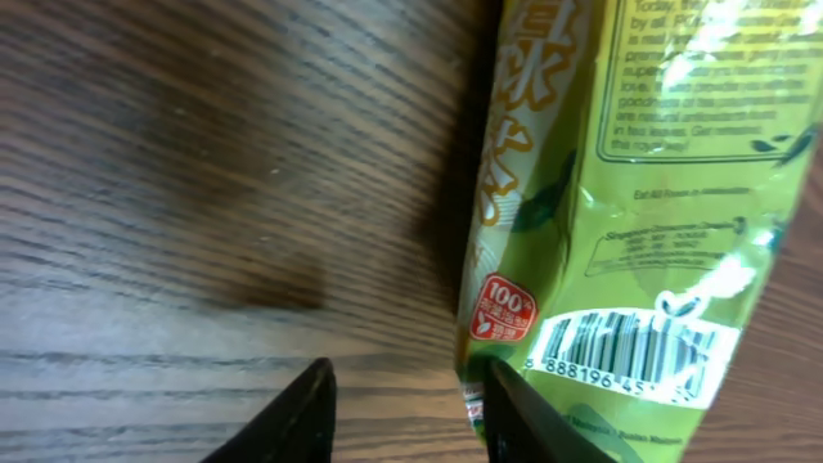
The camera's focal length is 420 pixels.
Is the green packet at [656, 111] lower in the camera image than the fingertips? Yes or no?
No.
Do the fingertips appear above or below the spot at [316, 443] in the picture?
The fingertips appear above the spot at [316, 443] in the picture.
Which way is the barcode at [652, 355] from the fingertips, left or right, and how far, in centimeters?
6.0 cm right, more or less.
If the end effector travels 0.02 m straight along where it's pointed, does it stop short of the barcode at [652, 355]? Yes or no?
no
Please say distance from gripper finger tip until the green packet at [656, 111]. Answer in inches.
About 3.1 in from the green packet at [656, 111].
